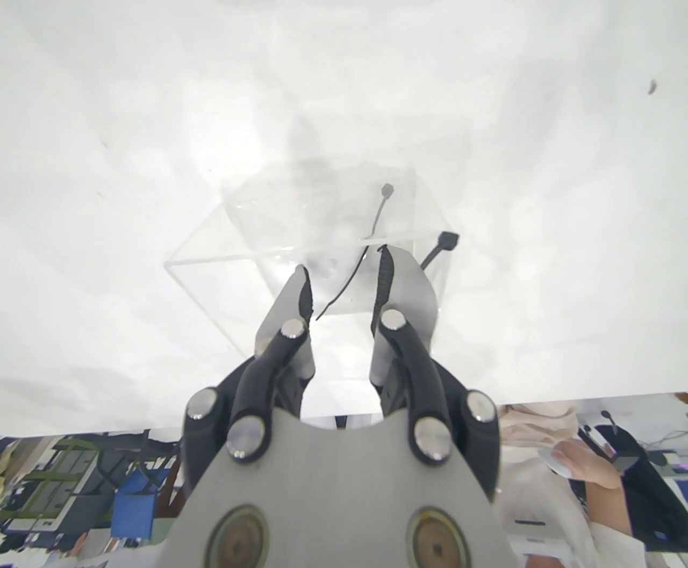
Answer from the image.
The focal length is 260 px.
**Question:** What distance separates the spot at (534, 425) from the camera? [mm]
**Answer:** ~832 mm

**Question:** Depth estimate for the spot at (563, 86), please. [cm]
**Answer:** ~8.0 cm

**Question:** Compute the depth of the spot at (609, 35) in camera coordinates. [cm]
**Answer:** ~7.1 cm

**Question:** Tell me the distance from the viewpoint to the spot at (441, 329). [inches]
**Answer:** ~6.9 in

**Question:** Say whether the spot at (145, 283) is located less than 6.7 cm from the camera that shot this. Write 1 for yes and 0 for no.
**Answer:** 0

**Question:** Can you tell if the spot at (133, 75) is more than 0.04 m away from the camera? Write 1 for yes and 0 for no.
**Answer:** 1

